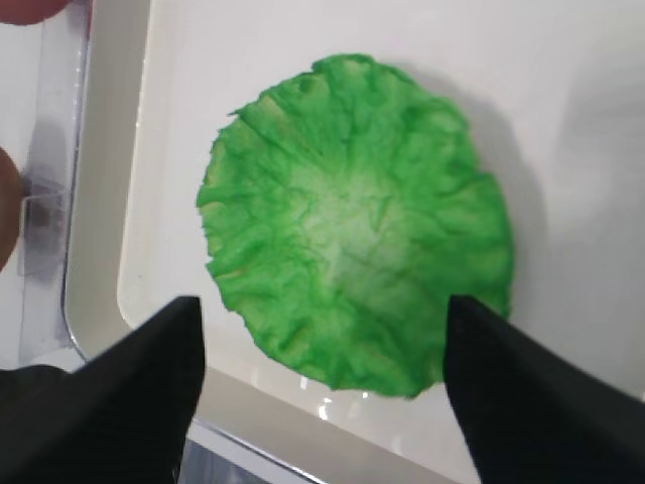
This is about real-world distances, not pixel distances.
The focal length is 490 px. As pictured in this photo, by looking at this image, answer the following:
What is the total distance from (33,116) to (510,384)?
0.274m

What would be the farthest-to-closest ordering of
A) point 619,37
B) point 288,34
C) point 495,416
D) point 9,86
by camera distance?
1. point 9,86
2. point 288,34
3. point 619,37
4. point 495,416

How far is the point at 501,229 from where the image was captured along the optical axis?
15.4 centimetres

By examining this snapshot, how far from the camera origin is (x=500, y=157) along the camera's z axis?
0.572 feet

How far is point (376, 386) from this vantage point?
0.542 feet

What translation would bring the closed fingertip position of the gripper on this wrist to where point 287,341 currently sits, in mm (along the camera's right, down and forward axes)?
(-13, 17, 58)

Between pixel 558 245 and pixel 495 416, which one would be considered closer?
pixel 495 416

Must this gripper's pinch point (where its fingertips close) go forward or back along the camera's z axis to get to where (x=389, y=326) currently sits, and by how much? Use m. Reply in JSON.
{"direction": "forward", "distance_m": 0.045}

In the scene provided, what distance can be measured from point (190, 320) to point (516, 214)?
12.0cm

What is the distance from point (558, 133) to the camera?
166 millimetres

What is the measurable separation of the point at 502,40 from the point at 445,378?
0.116 metres

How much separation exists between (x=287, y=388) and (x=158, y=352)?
0.145m

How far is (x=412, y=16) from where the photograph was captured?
0.180m

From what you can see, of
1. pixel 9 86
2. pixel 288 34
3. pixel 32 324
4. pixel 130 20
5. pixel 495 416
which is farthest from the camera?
pixel 32 324

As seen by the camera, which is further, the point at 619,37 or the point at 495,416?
the point at 619,37

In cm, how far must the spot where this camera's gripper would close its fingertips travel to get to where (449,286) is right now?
5.6

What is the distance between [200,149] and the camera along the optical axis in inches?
8.92

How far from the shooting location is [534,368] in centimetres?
8.4

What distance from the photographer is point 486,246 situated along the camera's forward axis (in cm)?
15.6

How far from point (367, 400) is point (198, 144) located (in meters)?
0.137

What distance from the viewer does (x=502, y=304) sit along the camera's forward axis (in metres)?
0.156

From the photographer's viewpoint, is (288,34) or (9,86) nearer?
(288,34)

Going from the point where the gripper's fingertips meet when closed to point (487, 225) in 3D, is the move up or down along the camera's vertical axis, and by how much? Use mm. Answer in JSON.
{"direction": "up", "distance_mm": 26}

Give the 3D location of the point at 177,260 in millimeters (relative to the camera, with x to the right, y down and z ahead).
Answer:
(-72, 17, 242)

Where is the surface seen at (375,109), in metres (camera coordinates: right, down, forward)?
(0.017, -0.039, 0.165)

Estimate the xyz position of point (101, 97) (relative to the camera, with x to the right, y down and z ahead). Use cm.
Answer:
(-10.0, -5.8, 22.2)
